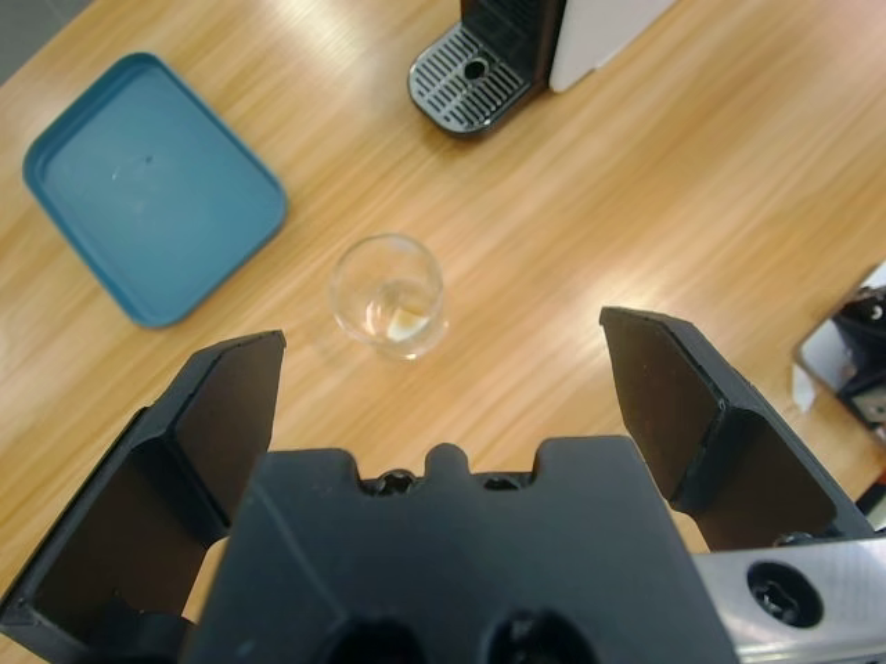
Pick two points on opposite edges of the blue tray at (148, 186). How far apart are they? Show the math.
Physical size ≈ 17.0 cm
Opposite edges: (80, 254), (222, 122)
Size in pixels = √((222 - 80)² + (254 - 122)²) = 194 px
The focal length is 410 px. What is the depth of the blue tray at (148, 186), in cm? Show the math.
Distance = focal length × physical size / size in pixels = 410 × 17.0 / 194 = 35.9 cm
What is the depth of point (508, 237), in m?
0.334
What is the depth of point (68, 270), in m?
0.356
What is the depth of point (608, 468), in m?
0.054
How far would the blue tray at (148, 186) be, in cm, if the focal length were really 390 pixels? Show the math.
Distance = focal length × physical size / size in pixels = 390 × 17.0 / 194 = 34.2 cm
